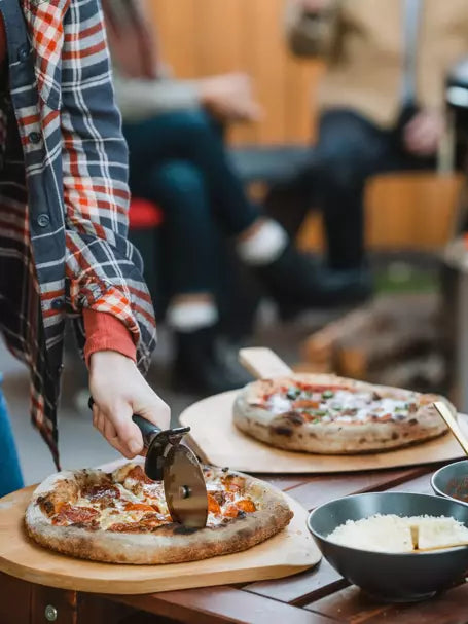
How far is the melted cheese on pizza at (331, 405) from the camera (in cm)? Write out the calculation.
Endpoints: (261, 398), (418, 410)
Actual size ≈ 18.6 cm
Apparent size = √((418 - 261)² + (410 - 398)²) = 157 px
Focal length ≈ 2570 px
Distance = focal length × actual size / apparent size = 2570 × 18.6 / 157 = 304.5 cm
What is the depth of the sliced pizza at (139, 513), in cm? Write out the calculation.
Endpoints: (28, 504), (290, 521)
Actual size ≈ 26.8 cm
Apparent size = √((290 - 28)² + (521 - 504)²) = 263 px
Distance = focal length × actual size / apparent size = 2570 × 26.8 / 263 = 261.9 cm
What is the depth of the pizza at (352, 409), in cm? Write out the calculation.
Endpoints: (233, 421), (444, 421)
Actual size ≈ 24.4 cm
Apparent size = 444 - 233 = 211 px
Distance = focal length × actual size / apparent size = 2570 × 24.4 / 211 = 297.2 cm
